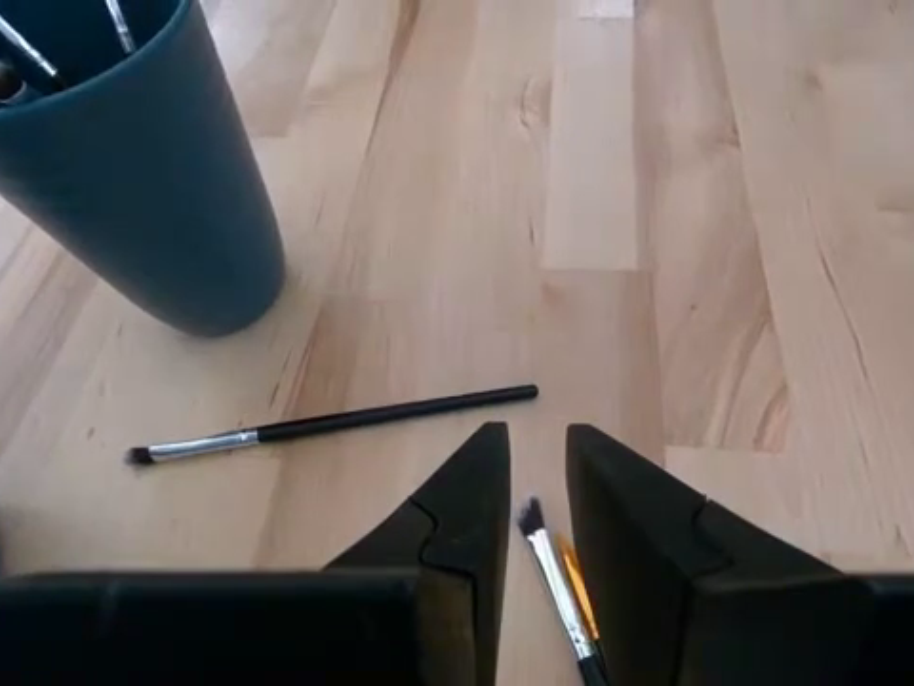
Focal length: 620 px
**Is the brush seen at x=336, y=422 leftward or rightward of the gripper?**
Left

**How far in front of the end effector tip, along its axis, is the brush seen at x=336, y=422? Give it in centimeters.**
~11.4cm

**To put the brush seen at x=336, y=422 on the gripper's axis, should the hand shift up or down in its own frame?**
Down

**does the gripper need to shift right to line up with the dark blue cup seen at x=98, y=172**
No

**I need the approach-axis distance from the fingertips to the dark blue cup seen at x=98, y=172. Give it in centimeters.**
~8.4cm

